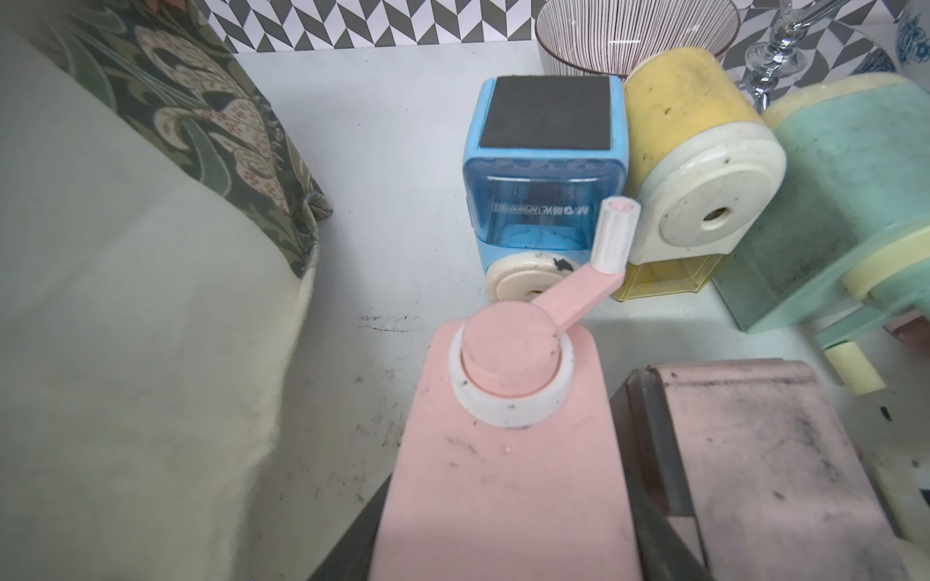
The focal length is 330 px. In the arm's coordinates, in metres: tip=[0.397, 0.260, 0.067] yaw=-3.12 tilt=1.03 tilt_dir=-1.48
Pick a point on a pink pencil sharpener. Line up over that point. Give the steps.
Pink pencil sharpener: at (503, 453)
Where the gripper would land: (489, 483)
Gap right in the image ≈ 0.005 m
Gap up in the image ≈ 0.003 m
Image right, in the arm's axes = (cos(yaw), sin(yaw)) = (cos(-3.12), sin(-3.12)) = (-1.000, -0.022)
Image up, in the arm's axes = (-sin(yaw), cos(yaw)) = (0.022, -1.000)
Move = gap right * image right + gap up * image up = 0.005 * (-1.000, -0.022) + 0.003 * (0.022, -1.000) = (-0.005, -0.003) m
New position = tip + move = (0.397, 0.260) + (-0.005, -0.003) = (0.392, 0.257) m
Length of the move = sqrt((-0.005)^2 + (-0.003)^2) = 0.006 m
Lined up before the move (within 0.02 m)? 0.006 < 0.02, so yes
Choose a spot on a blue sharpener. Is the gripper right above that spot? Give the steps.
Blue sharpener: at (543, 166)
Where the gripper would land: (489, 483)
Gap right in the image ≈ 0.022 m
Gap up in the image ≈ 0.089 m
Image right, in the arm's axes = (cos(yaw), sin(yaw)) = (cos(-3.12), sin(-3.12)) = (-1.000, -0.022)
Image up, in the arm's axes = (-sin(yaw), cos(yaw)) = (0.022, -1.000)
Move = gap right * image right + gap up * image up = 0.022 * (-1.000, -0.022) + 0.089 * (0.022, -1.000) = (-0.020, -0.089) m
New position = tip + move = (0.397, 0.260) + (-0.020, -0.089) = (0.377, 0.171) m
Length of the move = sqrt((-0.020)^2 + (-0.089)^2) = 0.091 m
Lined up (within 0.02 m)? 0.091 >= 0.02, so no
